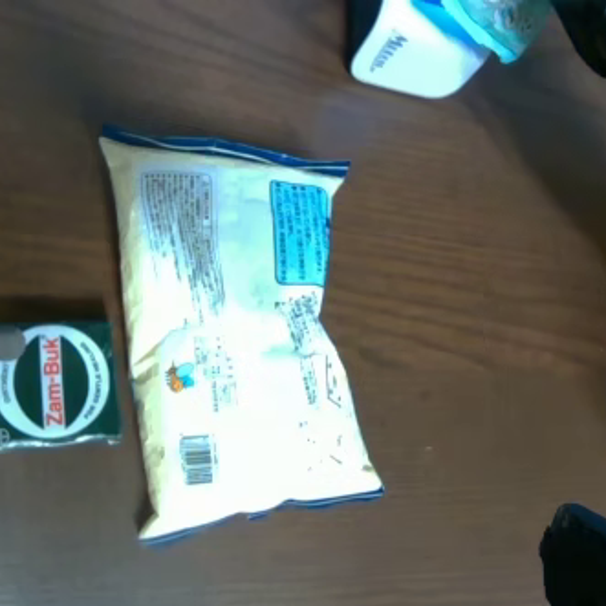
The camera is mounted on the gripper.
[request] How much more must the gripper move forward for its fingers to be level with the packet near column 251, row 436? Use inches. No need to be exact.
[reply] 7 inches
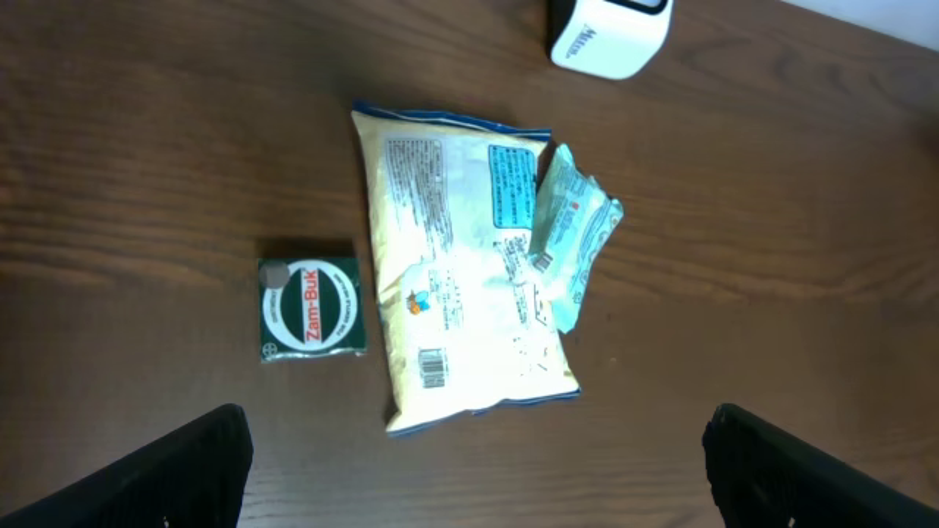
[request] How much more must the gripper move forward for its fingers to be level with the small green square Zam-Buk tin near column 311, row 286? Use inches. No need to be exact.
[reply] 7 inches
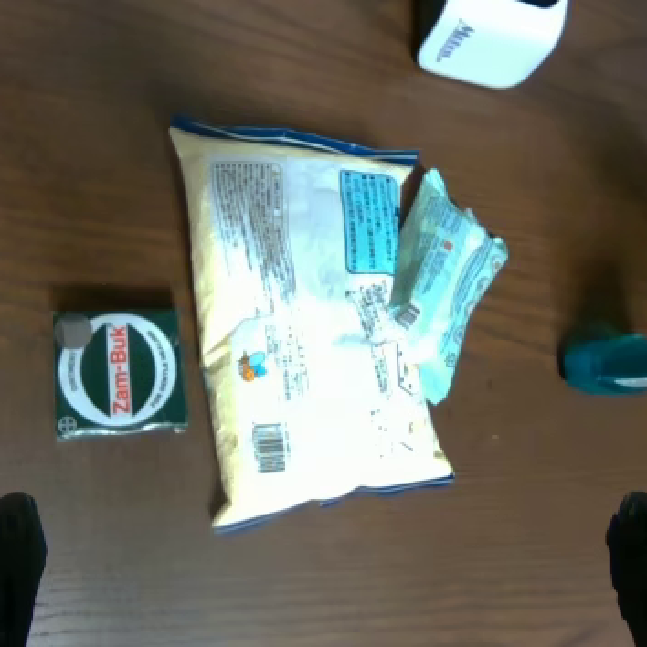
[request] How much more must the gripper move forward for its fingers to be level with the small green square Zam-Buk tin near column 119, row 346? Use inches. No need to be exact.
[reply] 7 inches
